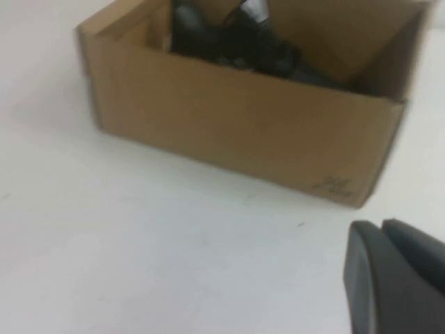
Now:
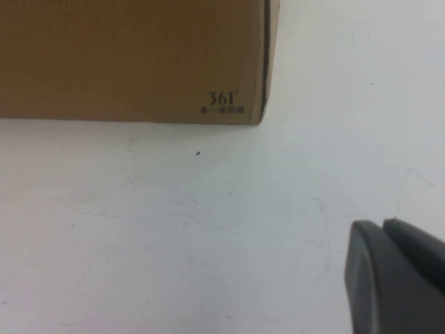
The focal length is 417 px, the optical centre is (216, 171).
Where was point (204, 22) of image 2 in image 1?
[338, 128]
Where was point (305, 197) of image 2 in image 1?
hidden
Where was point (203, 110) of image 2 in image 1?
[315, 186]
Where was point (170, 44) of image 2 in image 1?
[303, 135]
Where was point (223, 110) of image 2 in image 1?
[333, 190]
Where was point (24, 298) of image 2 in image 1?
[159, 312]
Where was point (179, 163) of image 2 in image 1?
[286, 227]
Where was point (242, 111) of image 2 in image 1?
[348, 195]
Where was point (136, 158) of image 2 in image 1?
[252, 212]
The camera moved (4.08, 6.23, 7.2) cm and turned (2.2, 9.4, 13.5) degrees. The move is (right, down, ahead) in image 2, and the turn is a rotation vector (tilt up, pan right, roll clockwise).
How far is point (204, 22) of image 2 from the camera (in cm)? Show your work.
Match in image 1: (338, 128)
Lens distortion: small
Corrected for the turn = (338, 128) rotated by (-2.2, -9.4, -13.5) degrees = (256, 127)
Shift in y = 127 - 22 = 105 px
Pixels from centre = 127 - 171 = -44 px
Depth = (focal length * move down - pixels from centre * move ahead) / shift = (417 * 6.23 - (-44) * 7.2) / 105 = (2597.91 - (-316.8)) / 105 = 2914.71 / 105 = 27.8 cm
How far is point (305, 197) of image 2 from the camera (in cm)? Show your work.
Match in image 1: hidden, so can't triangulate
Depth by eye ≈ 27.1 cm
